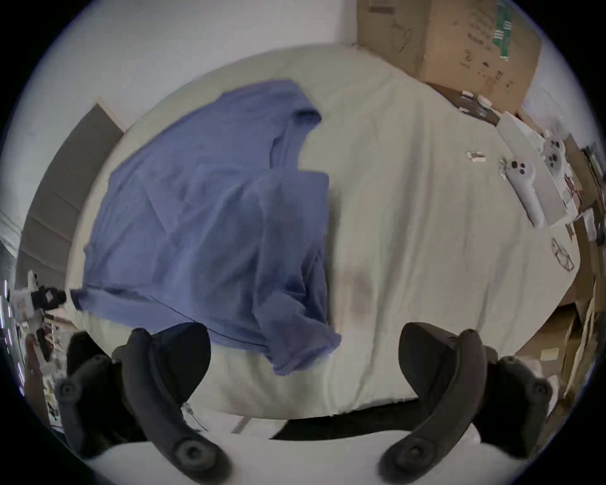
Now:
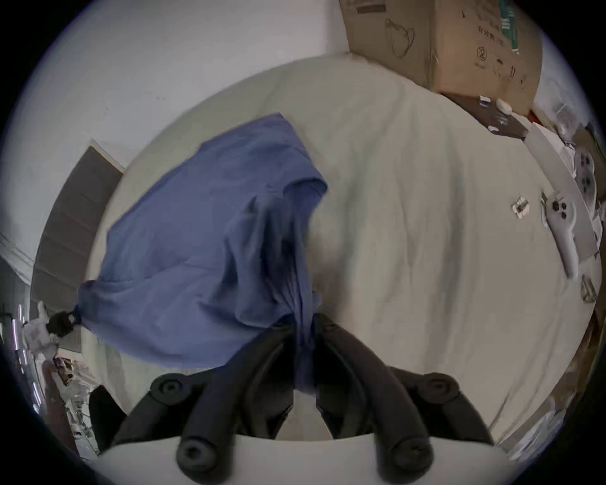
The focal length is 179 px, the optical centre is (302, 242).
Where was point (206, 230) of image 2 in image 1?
[225, 143]
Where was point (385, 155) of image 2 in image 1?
[366, 108]
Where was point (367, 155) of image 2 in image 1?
[352, 107]
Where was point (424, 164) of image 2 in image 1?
[393, 116]
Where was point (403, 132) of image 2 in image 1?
[383, 99]
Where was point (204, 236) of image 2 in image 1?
[222, 146]
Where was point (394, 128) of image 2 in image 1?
[376, 96]
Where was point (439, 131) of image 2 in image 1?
[412, 103]
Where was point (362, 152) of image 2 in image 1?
[349, 105]
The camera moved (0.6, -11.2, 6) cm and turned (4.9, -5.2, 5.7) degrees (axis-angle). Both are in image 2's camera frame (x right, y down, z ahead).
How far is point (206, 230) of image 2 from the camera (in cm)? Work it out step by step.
In image 1: (225, 143)
Lens distortion: too large to triangulate
Estimated depth ≈ 21.0 cm
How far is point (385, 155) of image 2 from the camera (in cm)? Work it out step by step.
In image 1: (366, 108)
Lens distortion: too large to triangulate
Estimated depth ≈ 18.9 cm
